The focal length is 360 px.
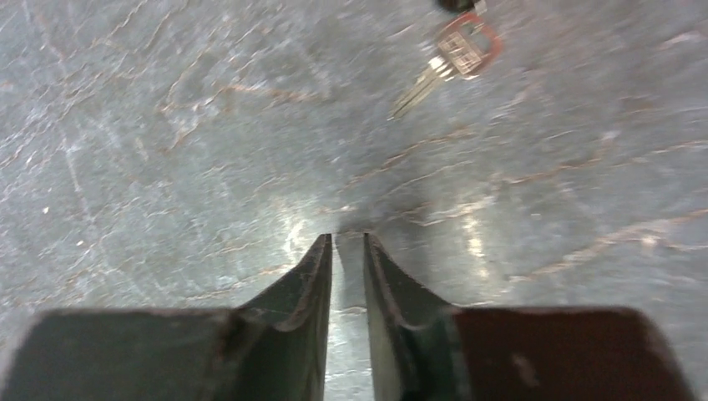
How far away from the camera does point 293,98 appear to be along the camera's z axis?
0.163 metres

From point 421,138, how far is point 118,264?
0.533 ft

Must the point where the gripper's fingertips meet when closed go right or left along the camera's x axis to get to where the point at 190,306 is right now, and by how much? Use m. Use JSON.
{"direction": "left", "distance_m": 0.078}

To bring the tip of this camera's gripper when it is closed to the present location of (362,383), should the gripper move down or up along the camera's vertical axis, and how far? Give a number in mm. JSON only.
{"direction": "down", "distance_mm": 66}

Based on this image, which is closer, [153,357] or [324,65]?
[153,357]

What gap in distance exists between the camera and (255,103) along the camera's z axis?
166 millimetres

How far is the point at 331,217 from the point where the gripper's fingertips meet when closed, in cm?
1.9

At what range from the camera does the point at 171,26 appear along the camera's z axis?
0.170 metres

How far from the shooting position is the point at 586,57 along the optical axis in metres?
0.143

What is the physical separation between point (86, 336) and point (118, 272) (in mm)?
179

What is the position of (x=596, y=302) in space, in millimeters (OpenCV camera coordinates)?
(101, 42, 148)

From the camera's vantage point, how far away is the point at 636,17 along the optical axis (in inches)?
5.48

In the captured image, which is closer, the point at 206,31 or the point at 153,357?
the point at 153,357

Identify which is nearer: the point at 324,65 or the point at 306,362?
the point at 306,362

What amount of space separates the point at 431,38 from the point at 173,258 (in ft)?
0.518

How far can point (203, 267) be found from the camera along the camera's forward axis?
0.573 ft

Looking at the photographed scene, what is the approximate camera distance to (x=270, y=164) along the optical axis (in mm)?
166

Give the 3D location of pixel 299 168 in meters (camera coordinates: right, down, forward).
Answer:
(-0.024, -0.015, 0.164)

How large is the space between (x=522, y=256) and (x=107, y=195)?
200 millimetres

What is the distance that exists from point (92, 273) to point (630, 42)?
10.55 inches

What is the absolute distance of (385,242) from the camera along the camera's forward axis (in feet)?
0.525

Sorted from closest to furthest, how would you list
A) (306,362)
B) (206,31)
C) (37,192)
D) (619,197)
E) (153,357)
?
(153,357), (306,362), (619,197), (206,31), (37,192)

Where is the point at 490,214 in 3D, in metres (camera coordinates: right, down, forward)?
(0.058, 0.006, 0.152)

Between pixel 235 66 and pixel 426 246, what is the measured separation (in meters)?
0.119

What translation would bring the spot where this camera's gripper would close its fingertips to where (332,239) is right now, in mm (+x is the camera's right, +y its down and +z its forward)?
(-7, 0, 14)

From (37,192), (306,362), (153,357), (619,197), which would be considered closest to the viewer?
(153,357)

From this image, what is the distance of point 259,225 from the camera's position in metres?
0.169
